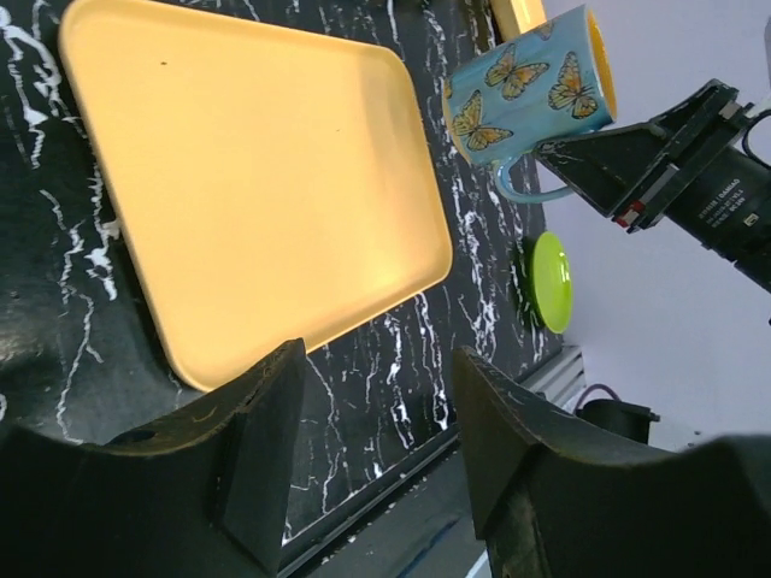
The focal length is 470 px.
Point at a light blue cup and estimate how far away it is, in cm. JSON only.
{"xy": [542, 87], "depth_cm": 32.5}
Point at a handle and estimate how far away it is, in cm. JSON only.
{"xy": [501, 167], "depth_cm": 38.5}
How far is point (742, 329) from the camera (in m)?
0.669
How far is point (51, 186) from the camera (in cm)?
22.0
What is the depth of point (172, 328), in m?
0.254
